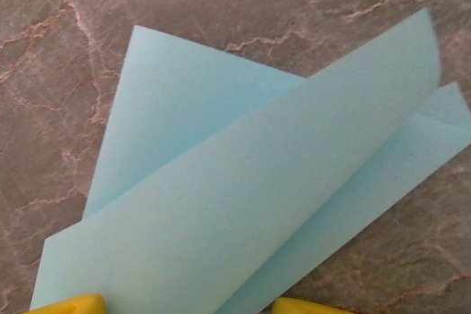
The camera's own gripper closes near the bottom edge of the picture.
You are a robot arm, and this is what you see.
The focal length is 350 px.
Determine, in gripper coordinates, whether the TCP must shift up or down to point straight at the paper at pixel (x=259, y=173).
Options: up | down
up

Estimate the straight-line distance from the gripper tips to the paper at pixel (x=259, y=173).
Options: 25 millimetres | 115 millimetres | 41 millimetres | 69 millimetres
41 millimetres

